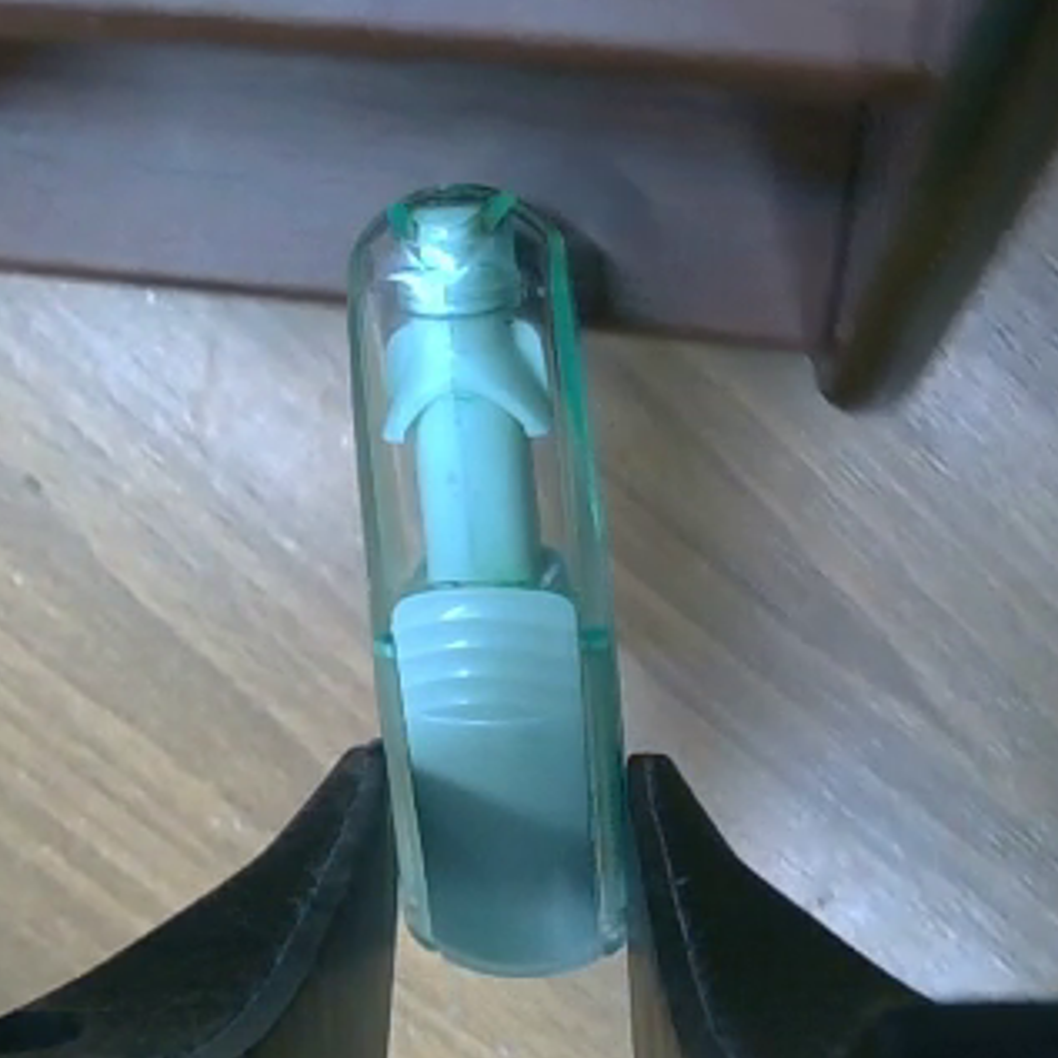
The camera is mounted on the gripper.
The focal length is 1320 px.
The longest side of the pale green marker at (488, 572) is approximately 78 mm.
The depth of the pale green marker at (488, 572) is 125 mm.
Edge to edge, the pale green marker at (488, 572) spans 23 mm.
